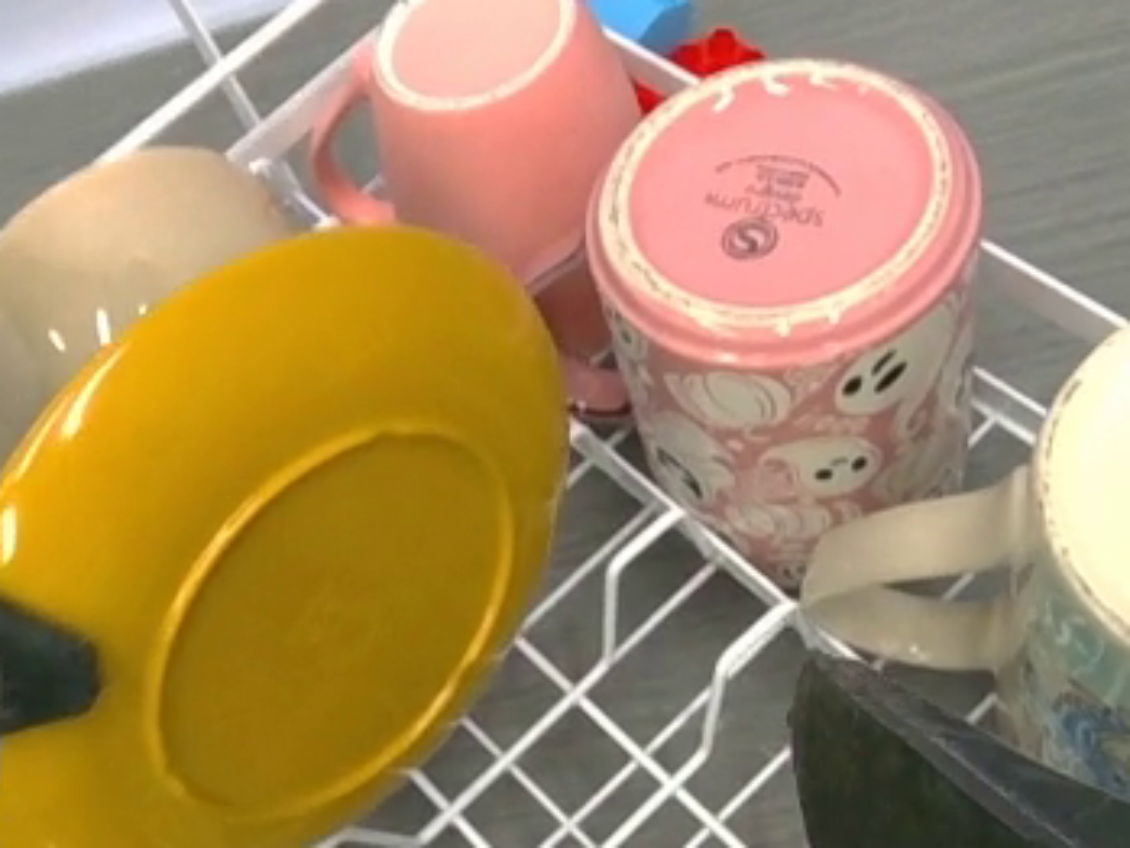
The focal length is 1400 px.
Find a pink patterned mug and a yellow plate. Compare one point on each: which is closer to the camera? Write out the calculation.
Pink patterned mug: at (791, 215), depth ≈ 30.7 cm
Yellow plate: at (267, 509), depth ≈ 23.9 cm
Compare the depths: 23.9 < 30.7
Answer: yellow plate
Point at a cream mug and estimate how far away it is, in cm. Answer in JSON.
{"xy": [160, 215], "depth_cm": 35.4}
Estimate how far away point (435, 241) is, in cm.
25.4
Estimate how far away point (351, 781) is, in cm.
28.6
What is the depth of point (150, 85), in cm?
63.7
